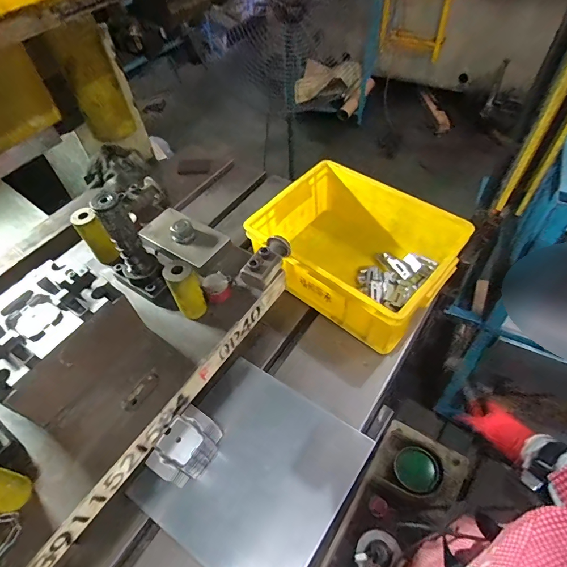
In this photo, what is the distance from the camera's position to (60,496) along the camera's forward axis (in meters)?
0.43

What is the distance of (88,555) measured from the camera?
1.670 feet

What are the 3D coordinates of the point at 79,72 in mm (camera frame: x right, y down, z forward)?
(-161, -166, 296)

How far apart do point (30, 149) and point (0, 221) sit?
22.6cm

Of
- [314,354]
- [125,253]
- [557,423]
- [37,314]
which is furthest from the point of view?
[557,423]

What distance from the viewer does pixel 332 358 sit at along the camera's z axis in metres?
0.67

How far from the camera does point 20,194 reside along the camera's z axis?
3.608 ft

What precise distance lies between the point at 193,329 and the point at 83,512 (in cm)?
25.7

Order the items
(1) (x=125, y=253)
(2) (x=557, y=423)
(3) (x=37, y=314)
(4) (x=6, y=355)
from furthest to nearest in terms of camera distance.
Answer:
(2) (x=557, y=423) > (1) (x=125, y=253) > (3) (x=37, y=314) > (4) (x=6, y=355)

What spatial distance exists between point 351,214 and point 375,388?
0.42 m

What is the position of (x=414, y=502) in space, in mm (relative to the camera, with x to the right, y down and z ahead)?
(221, 368, 632)

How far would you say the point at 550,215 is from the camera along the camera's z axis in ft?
2.27

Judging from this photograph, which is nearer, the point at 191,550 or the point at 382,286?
the point at 191,550

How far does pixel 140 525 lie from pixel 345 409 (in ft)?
1.16

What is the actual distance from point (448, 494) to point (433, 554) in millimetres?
231

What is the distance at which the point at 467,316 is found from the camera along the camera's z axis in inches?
40.94

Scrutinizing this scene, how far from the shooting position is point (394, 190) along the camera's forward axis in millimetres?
740

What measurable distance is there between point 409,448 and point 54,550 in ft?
1.78

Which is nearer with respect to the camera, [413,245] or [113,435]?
[113,435]

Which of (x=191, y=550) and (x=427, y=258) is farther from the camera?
(x=427, y=258)

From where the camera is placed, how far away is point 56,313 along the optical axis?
0.49m

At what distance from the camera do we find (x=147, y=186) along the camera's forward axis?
75.1 centimetres

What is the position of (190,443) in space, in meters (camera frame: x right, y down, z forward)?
(-0.128, 0.220, 0.517)
